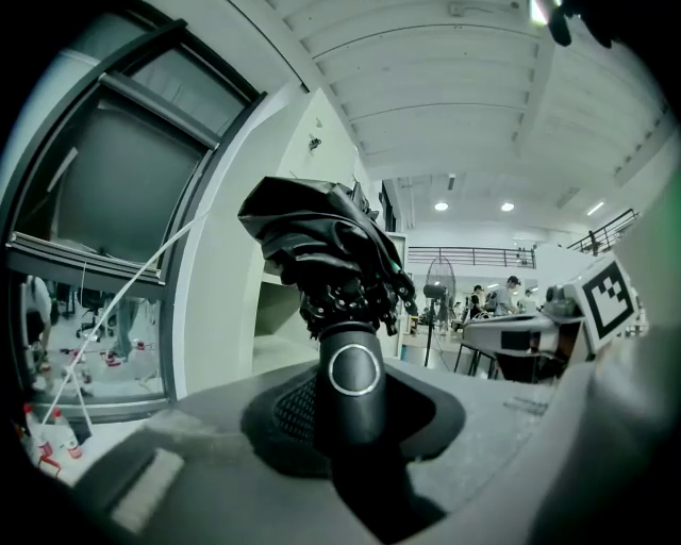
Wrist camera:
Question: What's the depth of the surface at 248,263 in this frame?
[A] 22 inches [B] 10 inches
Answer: [B]

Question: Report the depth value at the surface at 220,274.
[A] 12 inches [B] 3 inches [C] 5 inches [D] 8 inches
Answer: [A]

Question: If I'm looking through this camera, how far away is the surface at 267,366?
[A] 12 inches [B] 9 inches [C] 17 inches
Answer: [A]

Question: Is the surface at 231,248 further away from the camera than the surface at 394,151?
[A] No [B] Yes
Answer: [A]

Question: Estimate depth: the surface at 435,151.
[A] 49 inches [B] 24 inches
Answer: [A]

